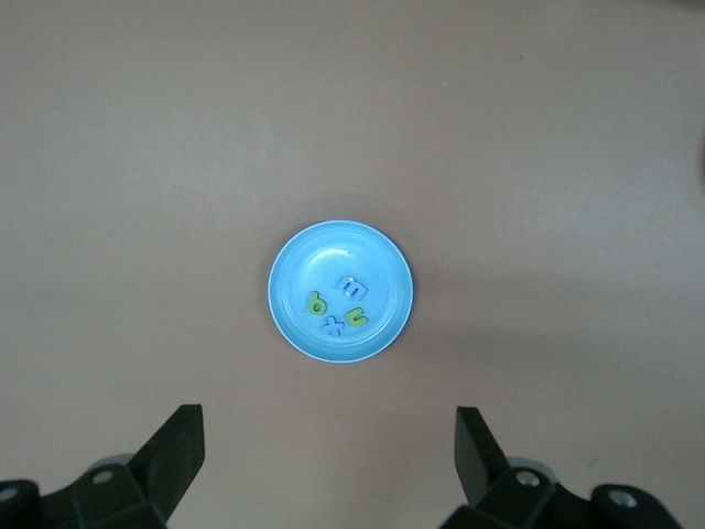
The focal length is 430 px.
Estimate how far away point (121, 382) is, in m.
0.63
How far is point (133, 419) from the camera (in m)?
0.64
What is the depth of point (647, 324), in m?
0.62
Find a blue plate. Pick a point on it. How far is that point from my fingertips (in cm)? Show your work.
Where the fingertips would meet: pixel (329, 430), depth ≈ 16.4 cm
Blue plate: pixel (329, 251), depth ≈ 60.4 cm
Forward = object depth - fingertip depth = 60.4 - 16.4 = 44.0 cm
Right of the fingertips ≈ -2.6 cm
Down from the fingertips ≈ -8.7 cm
Total distance = √(forward² + right² + down²) = √(44.0² + (-2.6)² + (-8.7)²) = 44.9 cm
